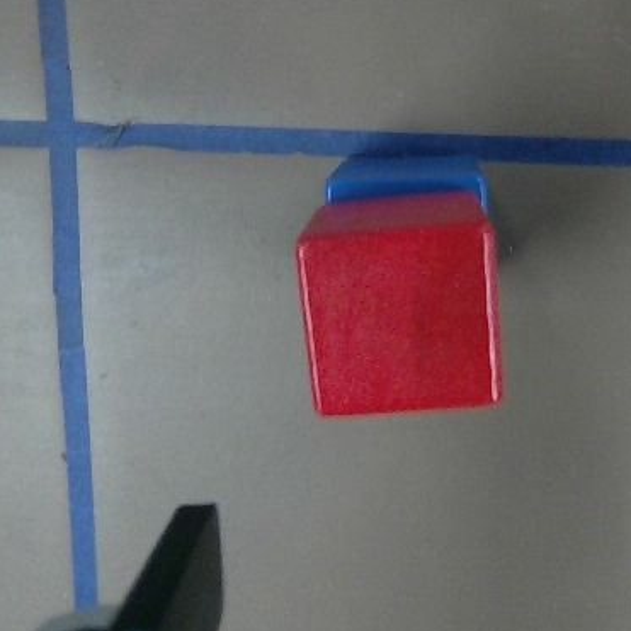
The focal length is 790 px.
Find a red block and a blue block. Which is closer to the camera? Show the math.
Red block: pixel (398, 274), depth: about 19.7 cm
Blue block: pixel (364, 177), depth: about 24.2 cm
Depths: 19.7 < 24.2
Answer: red block
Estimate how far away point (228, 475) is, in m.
0.32
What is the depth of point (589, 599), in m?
0.32
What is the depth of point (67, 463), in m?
0.32
